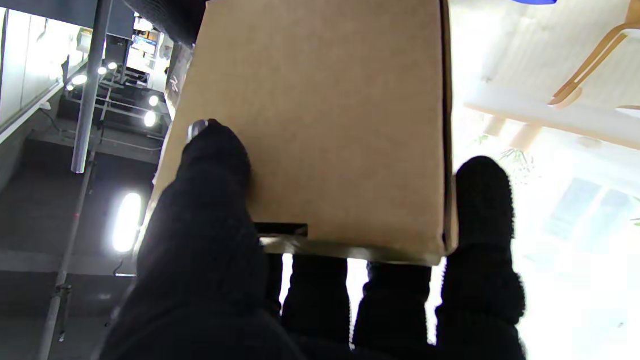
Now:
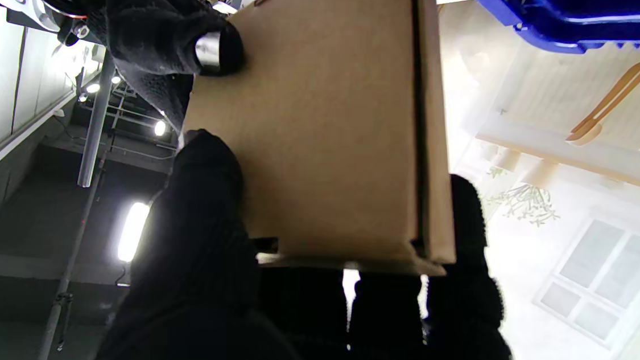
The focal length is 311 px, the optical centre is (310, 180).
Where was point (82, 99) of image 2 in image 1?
[69, 88]
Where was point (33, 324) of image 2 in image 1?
[32, 317]
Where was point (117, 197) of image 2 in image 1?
[110, 190]
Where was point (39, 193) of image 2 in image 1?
[30, 187]
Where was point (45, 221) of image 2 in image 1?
[38, 215]
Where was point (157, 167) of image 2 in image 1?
[148, 158]
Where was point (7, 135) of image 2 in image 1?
out of view
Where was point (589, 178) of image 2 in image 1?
[569, 139]
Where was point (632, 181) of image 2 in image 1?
[610, 139]
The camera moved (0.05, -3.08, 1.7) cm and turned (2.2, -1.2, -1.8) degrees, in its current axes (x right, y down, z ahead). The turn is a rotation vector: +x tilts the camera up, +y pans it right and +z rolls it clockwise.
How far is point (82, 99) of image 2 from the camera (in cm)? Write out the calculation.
Match in image 1: (69, 88)
Lens distortion: small
With the camera's turn undone = (69, 88) rotated by (-2.2, 1.2, 1.8) degrees = (85, 95)
Parallax in y = 95 - 99 = -4 px, too small to triangulate
Estimated depth: about 444.1 cm
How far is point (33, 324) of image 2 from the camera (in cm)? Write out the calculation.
Match in image 1: (32, 317)
Lens distortion: small
With the camera's turn undone = (32, 317) rotated by (-2.2, 1.2, 1.8) degrees = (35, 320)
Parallax in y = 320 - 324 = -4 px, too small to triangulate
Estimated depth: about 270.0 cm
